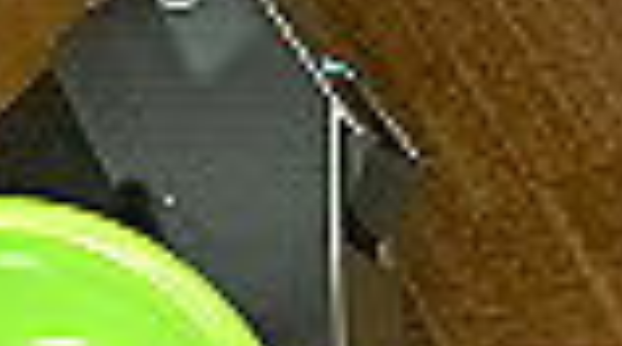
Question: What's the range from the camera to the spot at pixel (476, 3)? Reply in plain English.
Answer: Close to 34.5 inches.

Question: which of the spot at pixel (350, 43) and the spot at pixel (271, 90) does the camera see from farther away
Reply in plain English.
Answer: The farther one is the spot at pixel (350, 43).

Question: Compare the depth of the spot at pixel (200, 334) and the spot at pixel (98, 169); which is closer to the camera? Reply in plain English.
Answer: The spot at pixel (200, 334) is closer to the camera.

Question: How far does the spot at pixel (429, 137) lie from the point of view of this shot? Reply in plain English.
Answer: It's 35.0 inches away.

